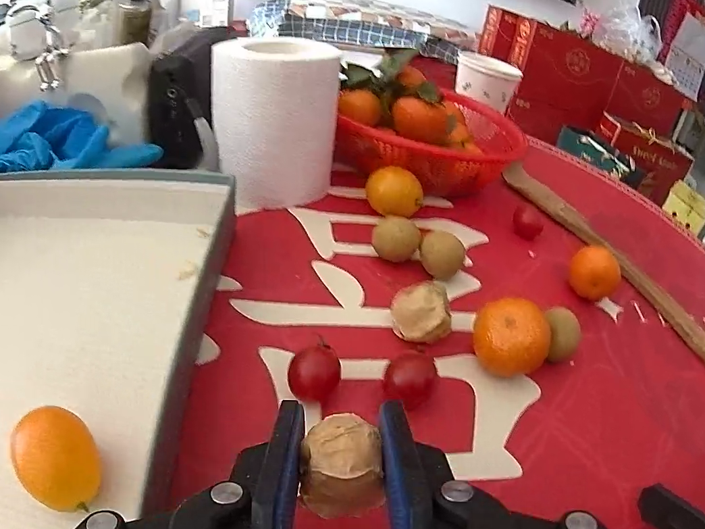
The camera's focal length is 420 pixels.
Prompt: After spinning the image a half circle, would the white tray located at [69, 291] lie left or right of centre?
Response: right

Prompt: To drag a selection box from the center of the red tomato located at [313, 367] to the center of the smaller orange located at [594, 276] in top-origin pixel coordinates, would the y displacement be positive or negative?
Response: negative

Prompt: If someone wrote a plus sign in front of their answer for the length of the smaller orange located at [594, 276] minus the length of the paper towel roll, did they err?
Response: yes

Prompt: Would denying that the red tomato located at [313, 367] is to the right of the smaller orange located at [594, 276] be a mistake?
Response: no

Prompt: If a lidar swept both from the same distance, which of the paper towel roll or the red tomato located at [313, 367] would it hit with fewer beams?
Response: the red tomato

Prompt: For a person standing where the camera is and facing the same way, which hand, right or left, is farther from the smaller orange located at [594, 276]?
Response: left

